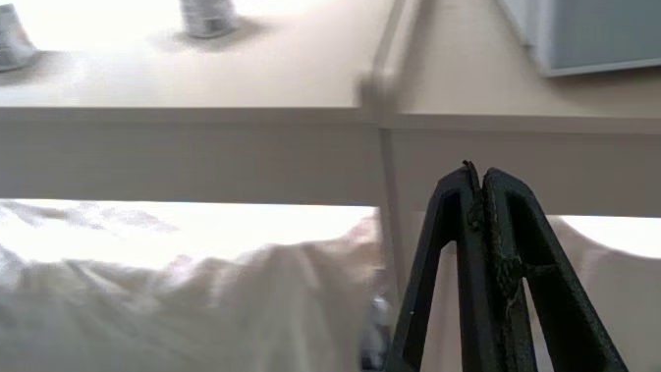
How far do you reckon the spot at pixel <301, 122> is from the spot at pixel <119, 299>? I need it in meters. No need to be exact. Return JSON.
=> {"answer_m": 0.50}
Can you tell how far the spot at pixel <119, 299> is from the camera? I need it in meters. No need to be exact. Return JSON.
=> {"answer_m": 0.89}
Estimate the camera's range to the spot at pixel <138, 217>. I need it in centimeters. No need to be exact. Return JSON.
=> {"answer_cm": 93}
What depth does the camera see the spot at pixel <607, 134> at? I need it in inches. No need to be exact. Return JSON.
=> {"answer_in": 18}
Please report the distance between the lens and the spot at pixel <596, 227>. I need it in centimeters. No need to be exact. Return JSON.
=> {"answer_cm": 71}
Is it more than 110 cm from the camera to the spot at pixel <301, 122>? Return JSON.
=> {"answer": false}
